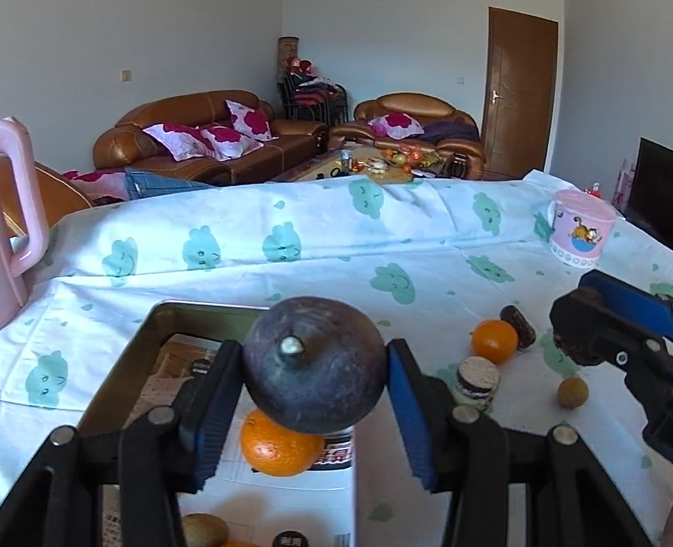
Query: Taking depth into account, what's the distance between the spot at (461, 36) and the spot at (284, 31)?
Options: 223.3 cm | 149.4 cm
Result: 223.3 cm
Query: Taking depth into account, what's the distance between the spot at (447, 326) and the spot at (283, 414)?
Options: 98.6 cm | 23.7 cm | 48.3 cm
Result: 23.7 cm
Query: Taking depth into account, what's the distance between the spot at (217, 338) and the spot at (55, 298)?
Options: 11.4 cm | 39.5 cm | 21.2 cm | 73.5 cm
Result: 21.2 cm
